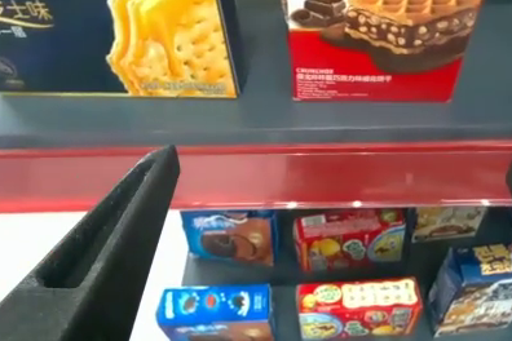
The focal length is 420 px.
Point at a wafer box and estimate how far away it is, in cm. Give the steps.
Pixel: (379, 4)
Opposite edges: (288, 25), (473, 25)
Span in the image = 473 - 288 = 185 px
Actual span: about 9.8 cm
Distance from the camera = focal length * actual span / span in the image = 420 * 9.8 / 185 = 22.2 cm
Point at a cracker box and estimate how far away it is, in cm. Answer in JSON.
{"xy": [74, 22], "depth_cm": 23.3}
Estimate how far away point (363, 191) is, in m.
0.258
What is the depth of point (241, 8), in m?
0.333
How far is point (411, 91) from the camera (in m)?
0.256
